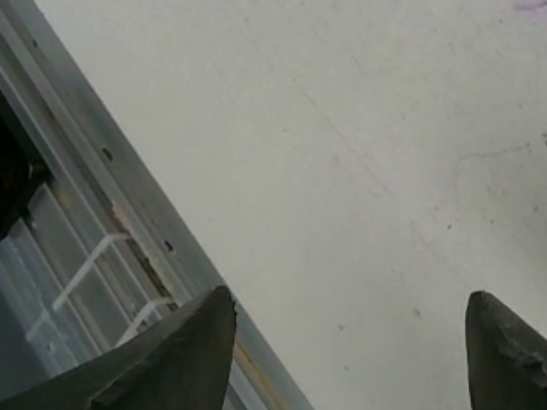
Give the depth of the spot at pixel x=25, y=91 relative to the camera.
[A] 45.0 cm
[B] 69.4 cm
Answer: A
Along the optical axis, what's the offset from the spot at pixel x=208, y=235 to the spot at pixel x=43, y=284?
[A] 2.3 cm
[B] 5.1 cm
[C] 7.7 cm
[D] 3.4 cm
Answer: C
The spot at pixel x=361, y=311 is how far from the camera?
[A] 29.9 cm
[B] 85.5 cm
[C] 50.6 cm
Answer: A
quick check: the spot at pixel x=372, y=407 or the spot at pixel x=48, y=263 closer to cam?
[A] the spot at pixel x=48, y=263
[B] the spot at pixel x=372, y=407
Answer: B
I'd like the distance from the camera to the spot at pixel x=142, y=13.
[A] 24.6 cm
[B] 60.7 cm
[C] 95.3 cm
[D] 38.6 cm
Answer: D
